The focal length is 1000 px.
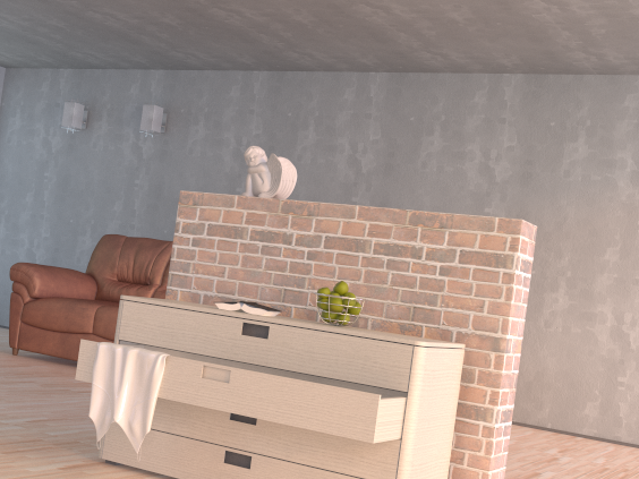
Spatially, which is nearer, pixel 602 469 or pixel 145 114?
pixel 602 469

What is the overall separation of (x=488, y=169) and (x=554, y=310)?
3.67 ft

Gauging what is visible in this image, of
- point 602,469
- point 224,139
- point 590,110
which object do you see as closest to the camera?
point 602,469

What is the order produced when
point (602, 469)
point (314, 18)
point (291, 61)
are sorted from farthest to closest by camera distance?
1. point (291, 61)
2. point (314, 18)
3. point (602, 469)

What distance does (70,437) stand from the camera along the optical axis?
13.1ft

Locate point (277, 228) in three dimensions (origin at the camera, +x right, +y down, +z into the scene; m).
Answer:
(-0.16, -0.04, 3.87)

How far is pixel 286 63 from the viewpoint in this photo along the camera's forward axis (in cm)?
792

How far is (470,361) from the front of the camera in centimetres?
348

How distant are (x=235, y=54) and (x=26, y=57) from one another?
226 cm

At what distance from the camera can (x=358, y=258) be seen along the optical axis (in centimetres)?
370

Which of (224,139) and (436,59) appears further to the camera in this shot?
(224,139)

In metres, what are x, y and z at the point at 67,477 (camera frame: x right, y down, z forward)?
(-0.83, 0.79, 3.26)

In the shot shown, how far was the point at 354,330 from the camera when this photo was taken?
3.28 metres

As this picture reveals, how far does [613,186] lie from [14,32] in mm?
4740

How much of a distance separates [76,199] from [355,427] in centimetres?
658

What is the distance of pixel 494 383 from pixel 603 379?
144 inches

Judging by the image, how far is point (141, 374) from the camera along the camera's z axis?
3.26 meters

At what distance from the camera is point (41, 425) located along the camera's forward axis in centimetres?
419

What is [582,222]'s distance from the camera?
701 cm

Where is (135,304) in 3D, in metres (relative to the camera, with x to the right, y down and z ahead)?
(-0.66, 0.23, 3.57)

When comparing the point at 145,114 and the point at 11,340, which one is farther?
the point at 145,114

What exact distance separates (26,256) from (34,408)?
190 inches

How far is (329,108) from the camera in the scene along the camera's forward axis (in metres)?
7.97
